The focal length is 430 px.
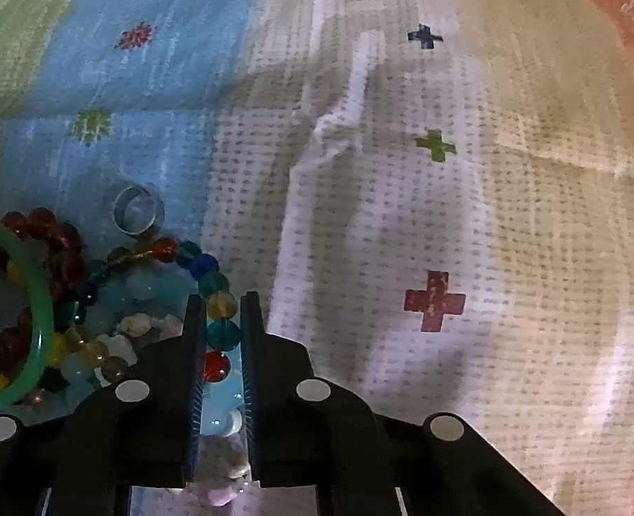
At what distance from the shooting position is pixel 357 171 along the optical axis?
0.492 ft

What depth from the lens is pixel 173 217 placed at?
0.149 meters

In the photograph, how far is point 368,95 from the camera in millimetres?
160

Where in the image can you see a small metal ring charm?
(138, 211)

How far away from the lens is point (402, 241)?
0.143m

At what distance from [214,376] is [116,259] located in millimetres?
59

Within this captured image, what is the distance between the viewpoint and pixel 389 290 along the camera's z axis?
0.454 feet

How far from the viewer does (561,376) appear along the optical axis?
0.132m

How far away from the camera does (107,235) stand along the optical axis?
149 mm

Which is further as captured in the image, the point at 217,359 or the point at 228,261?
the point at 228,261

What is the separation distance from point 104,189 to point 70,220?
0.020m

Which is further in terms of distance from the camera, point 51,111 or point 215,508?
point 51,111

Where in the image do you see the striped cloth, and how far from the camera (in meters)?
(440, 101), 0.160 meters

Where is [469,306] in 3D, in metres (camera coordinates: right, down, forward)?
(0.052, 0.017, 0.137)

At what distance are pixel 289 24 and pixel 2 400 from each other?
0.663ft

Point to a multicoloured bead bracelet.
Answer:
(217, 303)

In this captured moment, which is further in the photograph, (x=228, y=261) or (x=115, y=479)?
(x=228, y=261)

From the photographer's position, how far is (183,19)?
0.589ft

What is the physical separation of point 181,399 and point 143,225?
0.295 feet

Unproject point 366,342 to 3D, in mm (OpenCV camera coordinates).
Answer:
(16, 27, 135)
